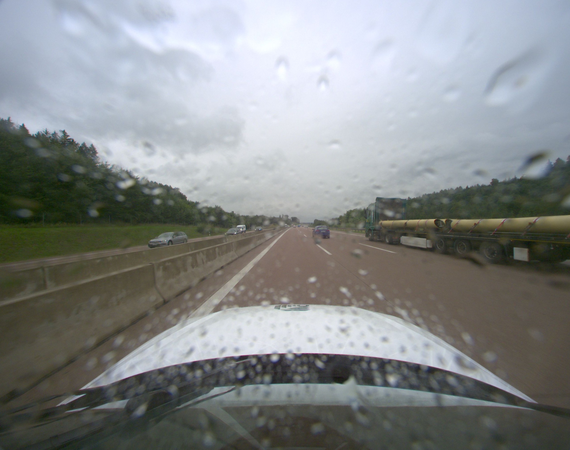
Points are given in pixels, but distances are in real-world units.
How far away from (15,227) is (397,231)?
4024cm

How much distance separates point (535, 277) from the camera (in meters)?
5.81

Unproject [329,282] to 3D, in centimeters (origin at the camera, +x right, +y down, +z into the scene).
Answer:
(108, 152, 563)

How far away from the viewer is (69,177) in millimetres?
32692

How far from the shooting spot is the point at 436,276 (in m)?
6.12

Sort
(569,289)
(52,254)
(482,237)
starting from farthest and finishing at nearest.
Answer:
(52,254), (482,237), (569,289)

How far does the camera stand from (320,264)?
835cm

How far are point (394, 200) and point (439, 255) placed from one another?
7960 mm

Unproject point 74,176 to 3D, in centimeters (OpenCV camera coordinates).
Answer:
(-3670, -792, 3649)

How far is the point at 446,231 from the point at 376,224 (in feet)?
24.8

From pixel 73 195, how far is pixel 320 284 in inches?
1631

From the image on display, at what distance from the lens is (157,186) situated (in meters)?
65.6

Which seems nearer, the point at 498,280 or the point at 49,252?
the point at 498,280

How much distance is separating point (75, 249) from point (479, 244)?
3635 centimetres

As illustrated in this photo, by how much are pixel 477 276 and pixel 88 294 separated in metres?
8.69

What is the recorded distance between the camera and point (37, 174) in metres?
29.1

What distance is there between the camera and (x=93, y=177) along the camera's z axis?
35363 mm

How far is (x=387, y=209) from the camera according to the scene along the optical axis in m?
17.4

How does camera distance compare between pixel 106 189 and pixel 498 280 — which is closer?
pixel 498 280

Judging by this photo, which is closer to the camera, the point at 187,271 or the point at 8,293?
the point at 8,293

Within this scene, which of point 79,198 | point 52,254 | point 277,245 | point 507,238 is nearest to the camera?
point 507,238

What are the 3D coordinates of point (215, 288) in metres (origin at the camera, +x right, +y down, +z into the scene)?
(-1.81, 1.58, 5.27)

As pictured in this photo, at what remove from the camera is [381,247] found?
1403 centimetres
